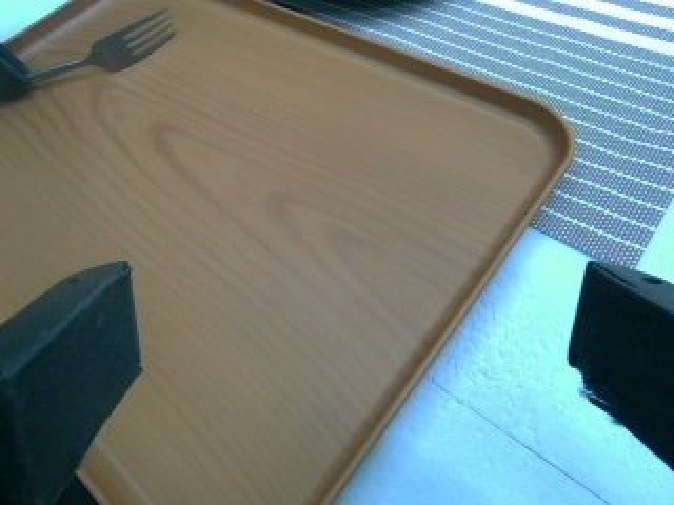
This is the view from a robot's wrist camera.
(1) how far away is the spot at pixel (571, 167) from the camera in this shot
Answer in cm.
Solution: 23.7 centimetres.
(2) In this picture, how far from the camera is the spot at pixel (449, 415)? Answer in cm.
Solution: 17.8 centimetres.
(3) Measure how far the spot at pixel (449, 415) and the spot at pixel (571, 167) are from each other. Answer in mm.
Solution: 142 millimetres.
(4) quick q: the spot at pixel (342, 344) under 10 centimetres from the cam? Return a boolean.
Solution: False
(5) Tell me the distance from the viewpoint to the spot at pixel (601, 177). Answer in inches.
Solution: 9.1 inches.
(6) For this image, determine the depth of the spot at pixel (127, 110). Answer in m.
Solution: 0.284 metres.
